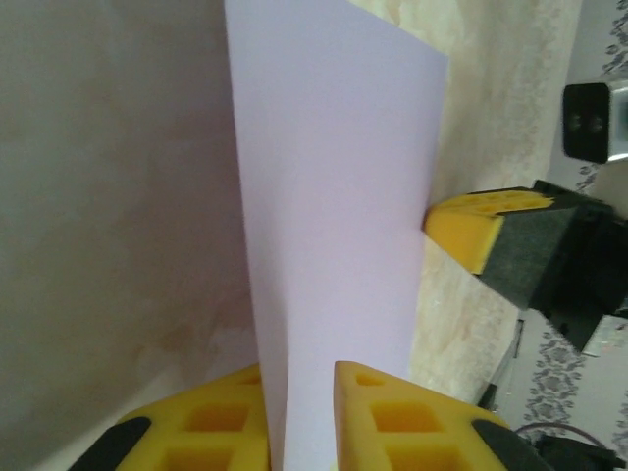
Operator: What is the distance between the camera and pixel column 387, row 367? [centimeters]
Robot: 21.8
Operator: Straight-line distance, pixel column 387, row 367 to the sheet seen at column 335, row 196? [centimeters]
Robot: 12.1
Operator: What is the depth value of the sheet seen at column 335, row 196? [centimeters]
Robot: 14.3
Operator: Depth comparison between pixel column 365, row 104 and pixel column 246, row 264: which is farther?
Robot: pixel column 365, row 104
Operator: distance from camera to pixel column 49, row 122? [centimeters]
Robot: 6.9
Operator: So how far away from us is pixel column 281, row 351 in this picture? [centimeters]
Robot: 13.4
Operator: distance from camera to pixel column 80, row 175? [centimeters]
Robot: 7.5
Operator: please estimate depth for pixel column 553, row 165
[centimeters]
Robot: 64.2
